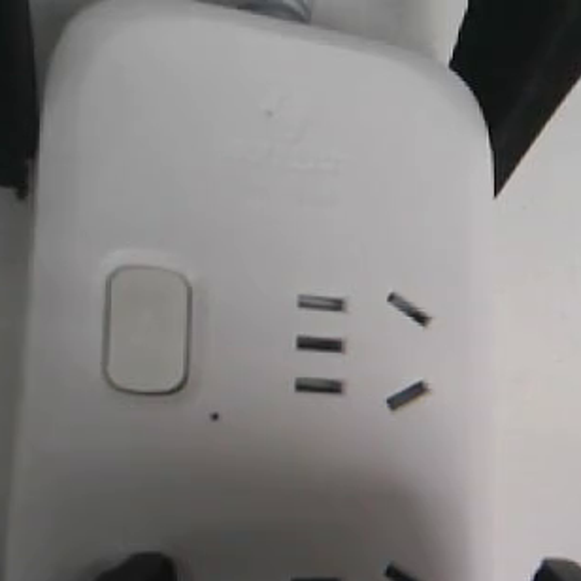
**Question:** Starting your eye at the switch in the image and moving it to the power strip, does your gaze move right or left?
a) right
b) left
**Answer:** a)

**Question:** Which thirds line could the switch reach without crossing the centre of the frame: left or right?
a) left
b) right
**Answer:** a)

